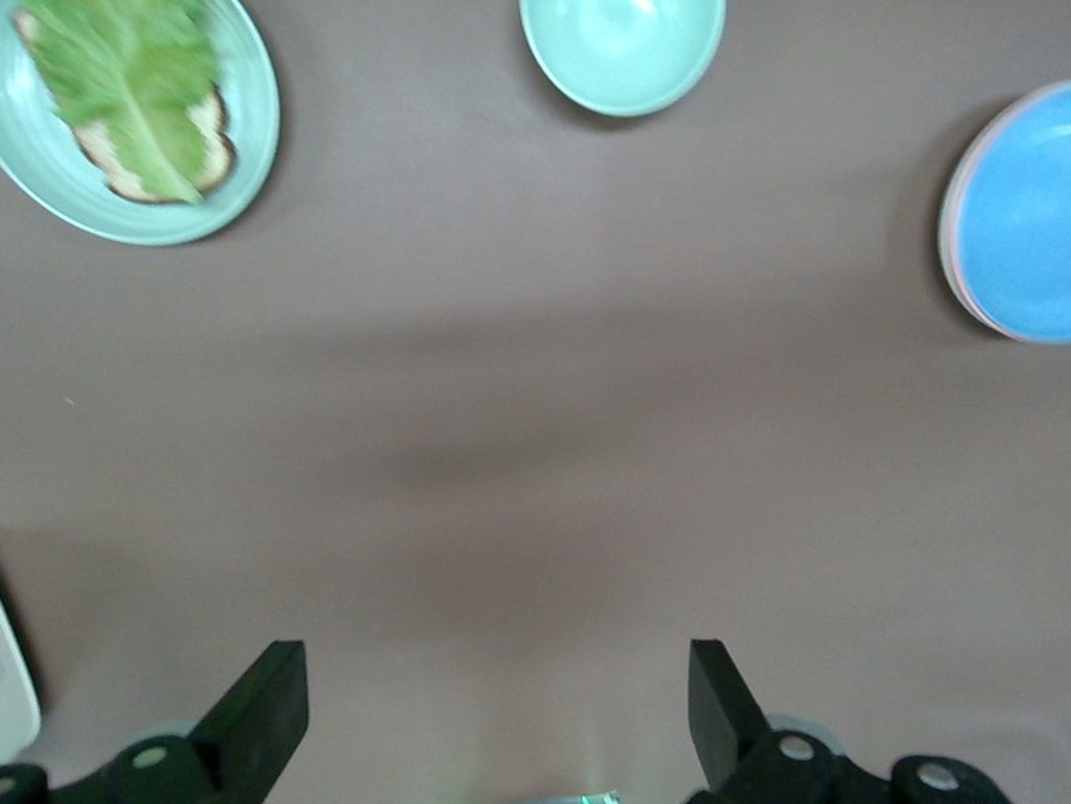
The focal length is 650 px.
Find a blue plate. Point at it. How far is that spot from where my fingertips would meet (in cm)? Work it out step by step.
Where the fingertips would meet: pixel (500, 654), depth ~ 16.4 cm
Blue plate: pixel (623, 57), depth ~ 47.3 cm
Ahead = object depth - fingertip depth = 47.3 - 16.4 = 30.9 cm
Right of the fingertips ~ 7.1 cm
Down from the fingertips ~ -32.0 cm
Total distance = sqrt(ahead**2 + right**2 + down**2) = sqrt(30.9**2 + 7.1**2 + (-32.0)**2) = 45.0 cm
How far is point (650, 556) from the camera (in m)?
0.608
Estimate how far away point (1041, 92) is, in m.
0.504
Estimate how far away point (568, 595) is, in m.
0.613
